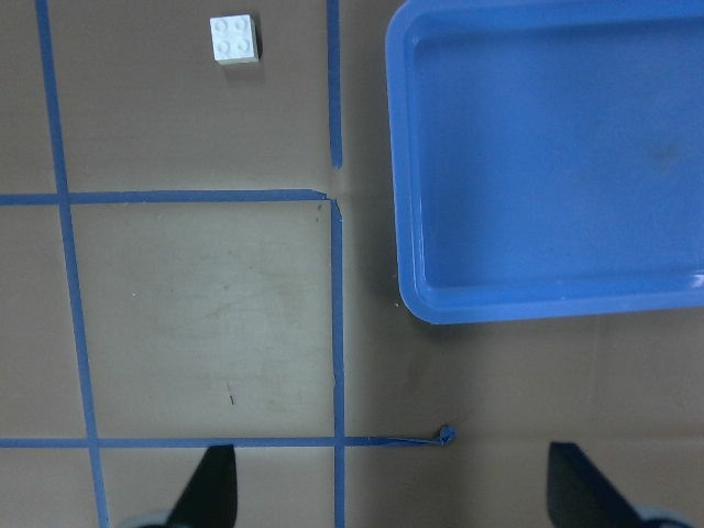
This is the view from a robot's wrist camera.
<question>To bring the tray near (548, 120) to the white block near (233, 32), should the robot move it toward the left or the right side of the image?
A. right
B. left</question>
<answer>B</answer>
<question>In the camera frame, which vertical direction should the end effector take to move toward the white block near (233, 32): up or down?
A. down
B. up</question>
<answer>B</answer>
<question>is the white block near (233, 32) down or up from the tray near (548, 120) in the frame
A. up
B. down</question>
<answer>A</answer>
<question>Would the fingertips stop short of the tray near (548, 120) with the gripper advancing 200 millimetres?
A. No
B. Yes</question>
<answer>B</answer>
<question>Does forward motion of 100 millimetres put the gripper's fingertips on the far side of the point level with the white block near (233, 32)?
A. No
B. Yes</question>
<answer>A</answer>
